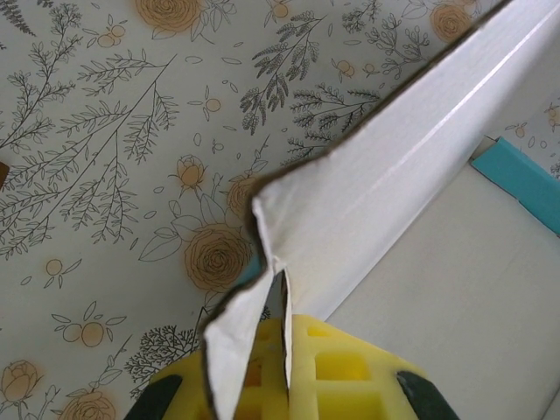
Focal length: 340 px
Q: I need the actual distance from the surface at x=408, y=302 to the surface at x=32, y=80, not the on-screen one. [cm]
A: Approx. 26.5 centimeters.
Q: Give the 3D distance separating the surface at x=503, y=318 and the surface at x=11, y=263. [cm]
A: Approx. 29.6 centimeters.
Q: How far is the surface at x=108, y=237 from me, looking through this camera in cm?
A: Approx. 19.4 centimeters.
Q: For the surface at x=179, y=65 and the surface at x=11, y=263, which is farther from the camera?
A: The surface at x=179, y=65.
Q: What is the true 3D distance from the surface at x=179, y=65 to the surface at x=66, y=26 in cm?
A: Approx. 7.2 centimeters.
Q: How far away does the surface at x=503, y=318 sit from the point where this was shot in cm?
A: Approx. 22.1 centimeters.
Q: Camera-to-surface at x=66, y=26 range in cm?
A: Approx. 21.0 centimeters.
